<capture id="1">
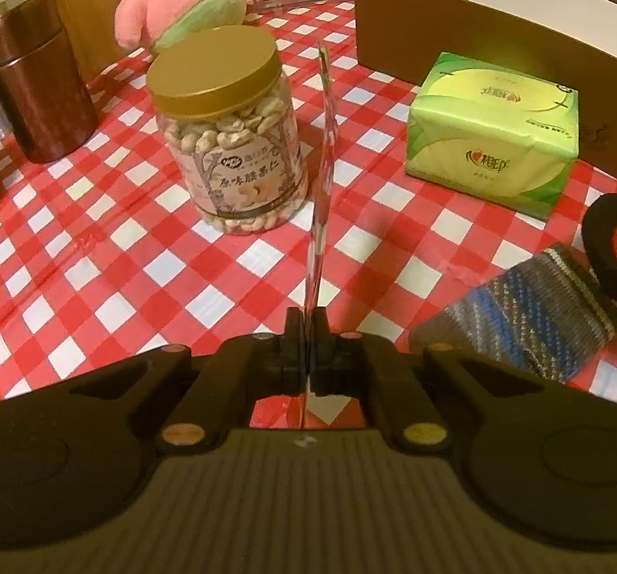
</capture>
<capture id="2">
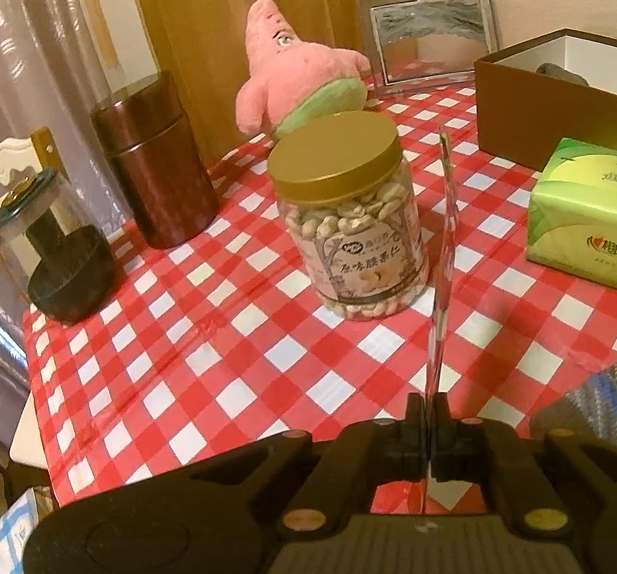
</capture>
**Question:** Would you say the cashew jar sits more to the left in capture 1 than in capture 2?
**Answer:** yes

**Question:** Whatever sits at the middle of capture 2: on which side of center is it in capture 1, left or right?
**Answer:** left

